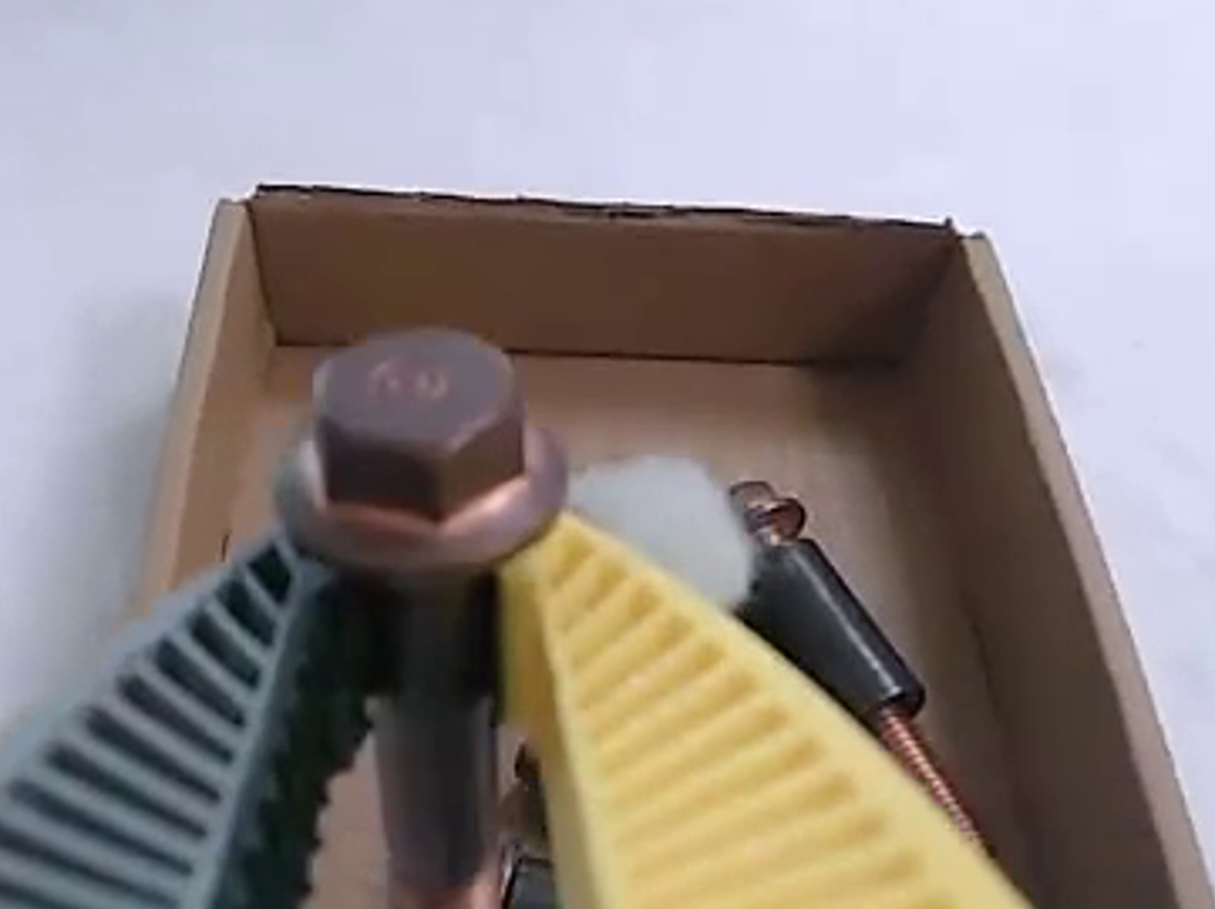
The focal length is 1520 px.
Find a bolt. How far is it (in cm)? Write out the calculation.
Location: (415, 446)
Opposite edges: (314, 424), (523, 424)
Apparent size = 523 - 314 = 209 px
Actual size ≈ 1.6 cm
Distance from the camera = focal length * actual size / apparent size = 1520 * 1.6 / 209 = 11.6 cm
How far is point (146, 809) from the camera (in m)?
0.092
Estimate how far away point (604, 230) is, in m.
0.338
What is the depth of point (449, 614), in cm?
12.1
